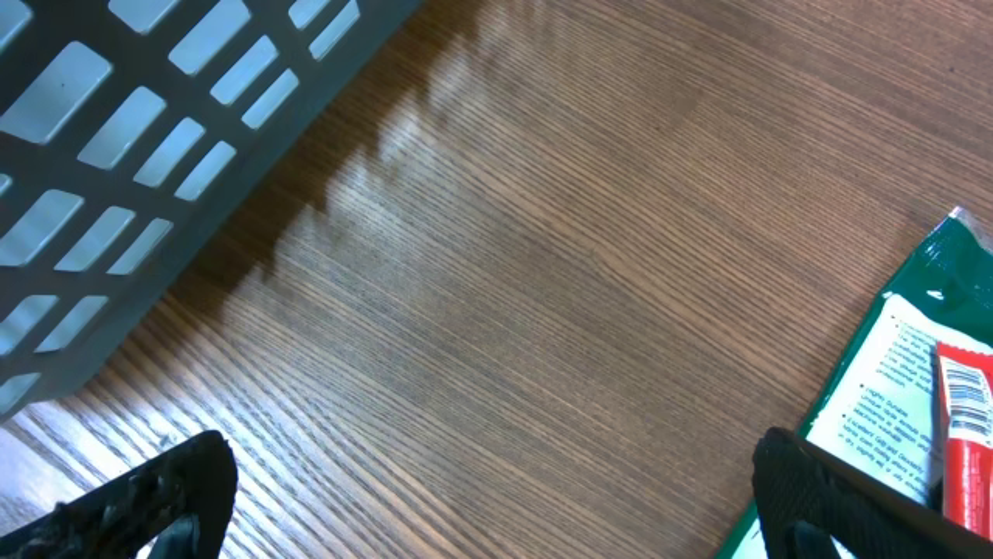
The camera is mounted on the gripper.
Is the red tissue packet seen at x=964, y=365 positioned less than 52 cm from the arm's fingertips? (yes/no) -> yes
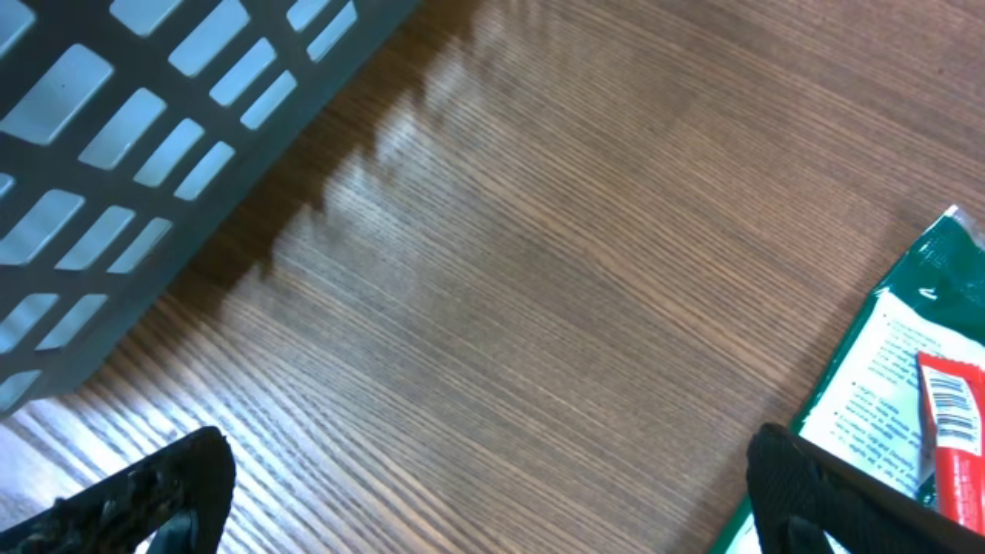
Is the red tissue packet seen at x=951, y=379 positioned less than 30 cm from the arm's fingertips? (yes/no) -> yes
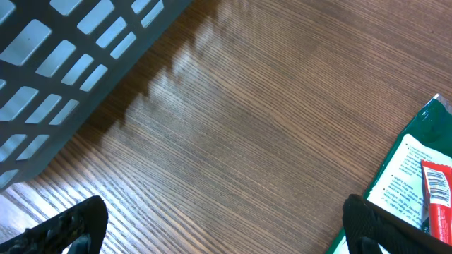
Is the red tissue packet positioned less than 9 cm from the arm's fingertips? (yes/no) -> no
